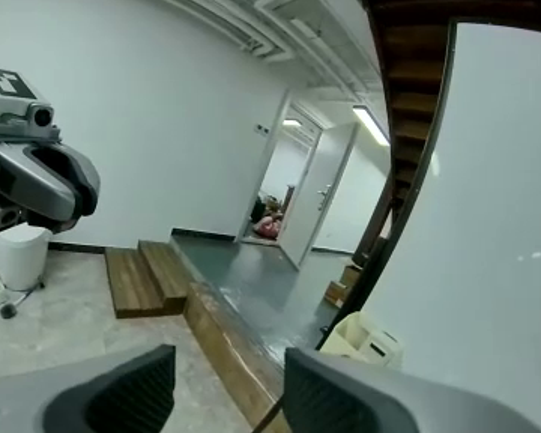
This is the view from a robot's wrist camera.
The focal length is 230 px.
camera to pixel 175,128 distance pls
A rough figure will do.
Approximately 7 ft
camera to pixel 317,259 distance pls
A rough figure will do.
Approximately 13 ft
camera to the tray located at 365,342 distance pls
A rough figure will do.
Approximately 1 ft
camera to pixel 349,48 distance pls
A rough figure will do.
Approximately 7 ft
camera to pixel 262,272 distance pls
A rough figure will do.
Approximately 8 ft
